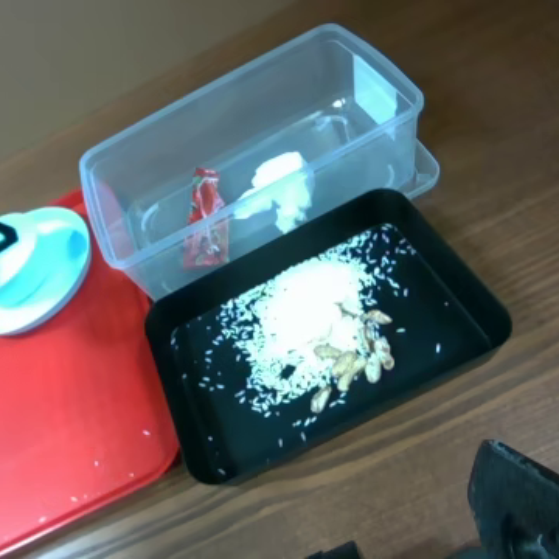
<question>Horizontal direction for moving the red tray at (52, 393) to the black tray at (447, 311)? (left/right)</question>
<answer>right</answer>
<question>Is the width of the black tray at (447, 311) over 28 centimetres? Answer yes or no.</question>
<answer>No</answer>
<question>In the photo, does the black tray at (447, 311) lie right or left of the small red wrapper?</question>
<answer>right</answer>
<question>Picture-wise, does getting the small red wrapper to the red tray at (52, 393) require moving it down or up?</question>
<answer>down</answer>
